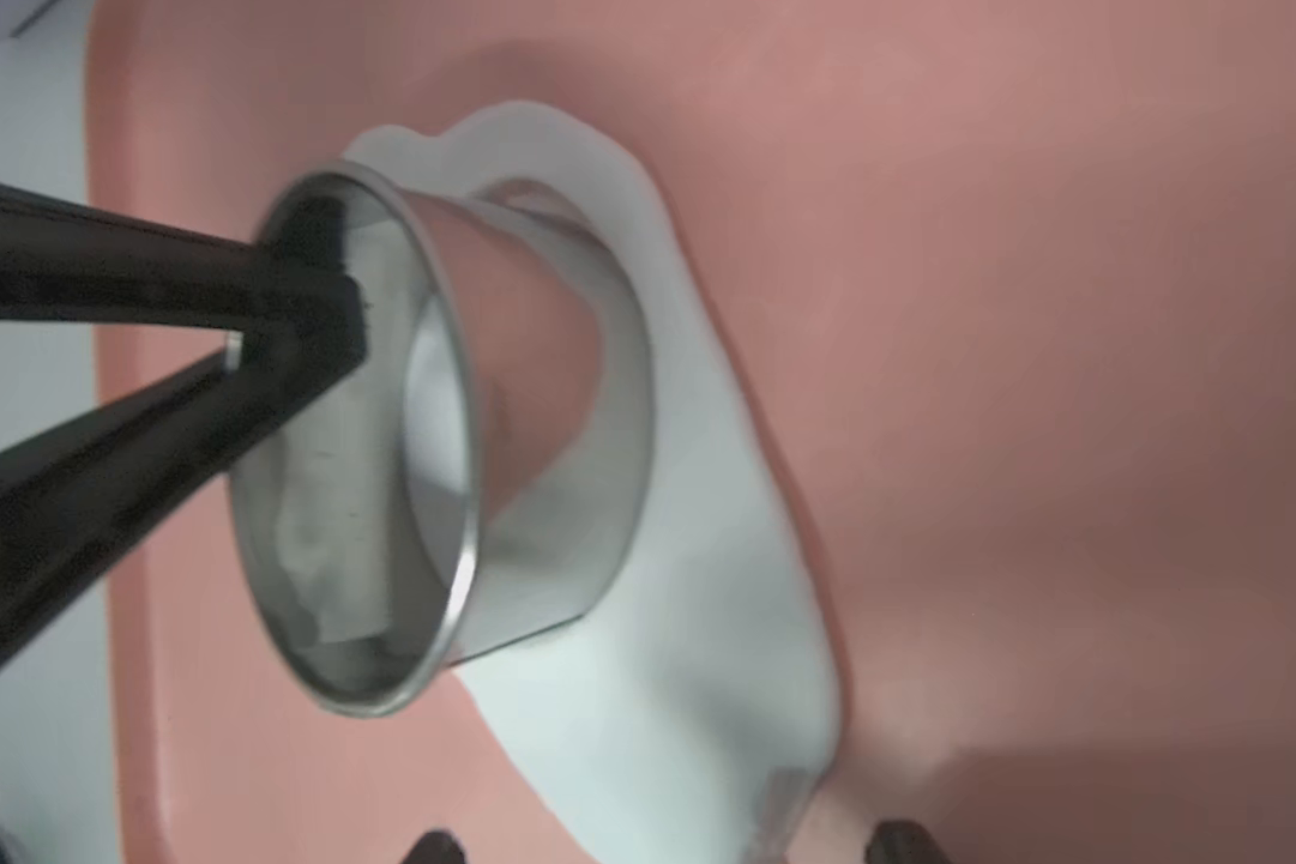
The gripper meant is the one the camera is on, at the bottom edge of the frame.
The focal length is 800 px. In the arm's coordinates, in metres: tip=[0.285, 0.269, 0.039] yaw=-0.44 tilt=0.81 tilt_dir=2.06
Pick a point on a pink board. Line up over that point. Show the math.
Pink board: pixel (1151, 143)
Going straight down, the gripper lands at: (734, 785)
Offset right in the picture ≈ 0.046 m
Offset up in the picture ≈ 0.074 m
Picture right, in the arm's axes = (cos(yaw), sin(yaw)) = (cos(-0.44), sin(-0.44)) = (0.905, -0.426)
Picture up, in the arm's axes = (-sin(yaw), cos(yaw)) = (0.426, 0.905)
Move = offset right × picture right + offset up × picture up = 0.046 × (0.905, -0.426) + 0.074 × (0.426, 0.905) = (0.073, 0.047) m
Goal = tip + move = (0.285, 0.269) + (0.073, 0.047) = (0.358, 0.316) m
Distance to move = √(0.073² + 0.047²) = 0.087 m
Lined up already (within 0.02 m)? 0.087 ≥ 0.02, so no
